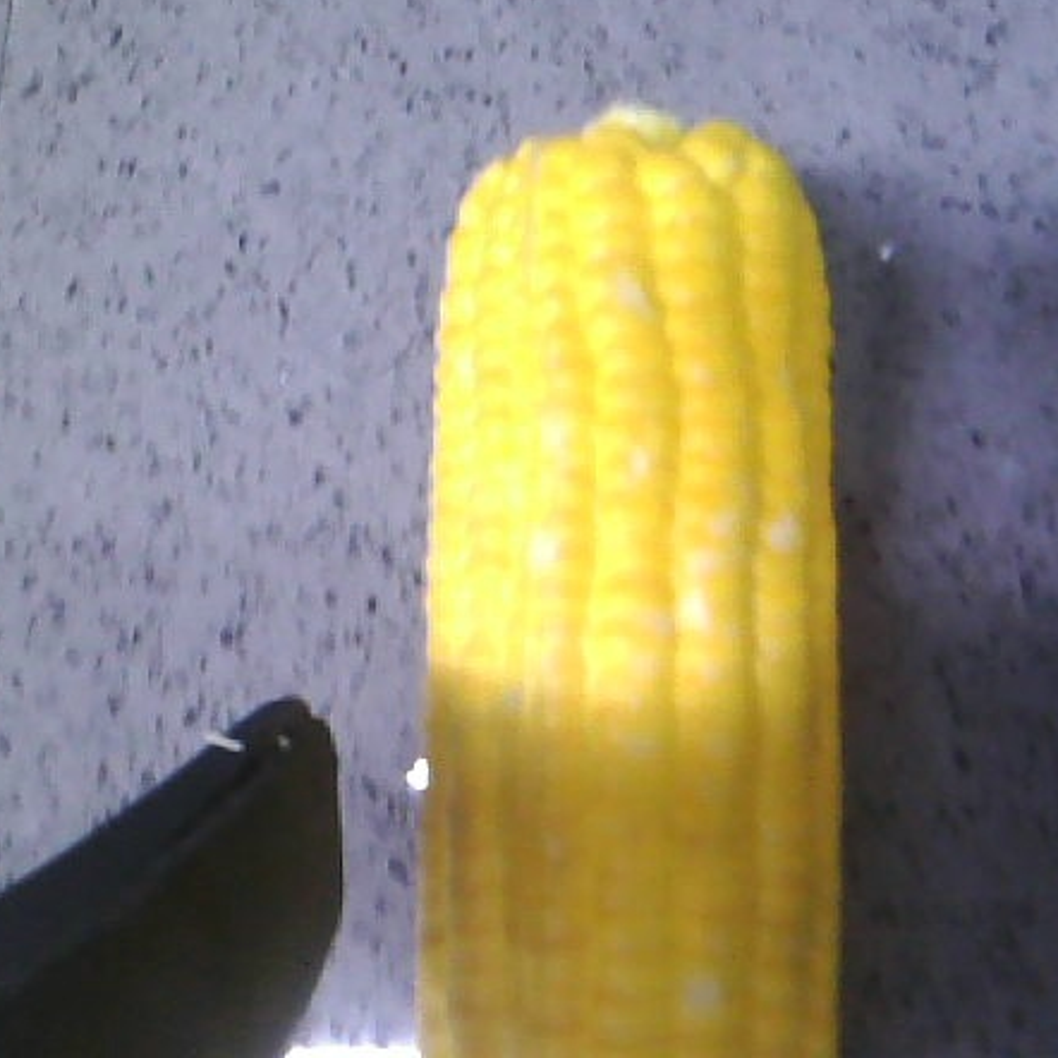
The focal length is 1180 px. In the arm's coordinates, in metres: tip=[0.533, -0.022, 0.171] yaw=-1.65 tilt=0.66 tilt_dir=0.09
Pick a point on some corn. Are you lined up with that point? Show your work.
Corn: pixel (633, 807)
Spot straight below the gripper: (727, 780)
Offset right in the picture ≈ -0.010 m
Offset up in the picture ≈ -0.003 m
Picture right, in the arm's axes = (cos(yaw), sin(yaw)) = (cos(-1.65), sin(-1.65)) = (-0.079, -0.997)
Picture up, in the arm's axes = (-sin(yaw), cos(yaw)) = (0.997, -0.079)
Move = offset right × picture right + offset up × picture up = -0.010 × (-0.079, -0.997) + (-0.003) × (0.997, -0.079) = (-0.002, 0.010) m
New position = tip + move = (0.533, -0.022) + (-0.002, 0.010) = (0.531, -0.012) m
Distance to move = √((-0.002)² + 0.010²) = 0.010 m
Lined up (within 0.02 m)? 0.010 < 0.02, so yes
